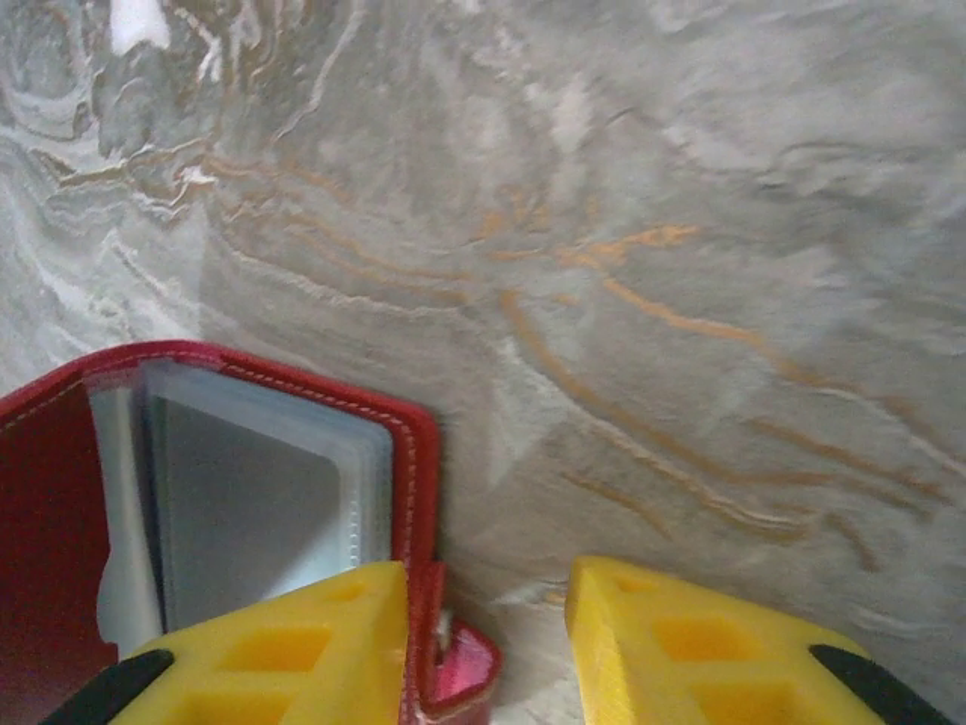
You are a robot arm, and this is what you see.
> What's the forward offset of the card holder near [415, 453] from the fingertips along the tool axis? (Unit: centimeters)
Looks like 1.7 cm.
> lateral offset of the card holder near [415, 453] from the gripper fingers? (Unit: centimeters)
1.3 cm to the left or so.
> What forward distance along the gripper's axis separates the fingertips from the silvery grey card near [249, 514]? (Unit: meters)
Approx. 0.024 m.
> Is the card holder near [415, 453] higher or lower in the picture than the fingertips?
In the picture, the card holder near [415, 453] appears higher than the fingertips.
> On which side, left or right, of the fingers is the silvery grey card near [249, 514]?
Left.
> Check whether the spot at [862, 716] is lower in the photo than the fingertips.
Yes.
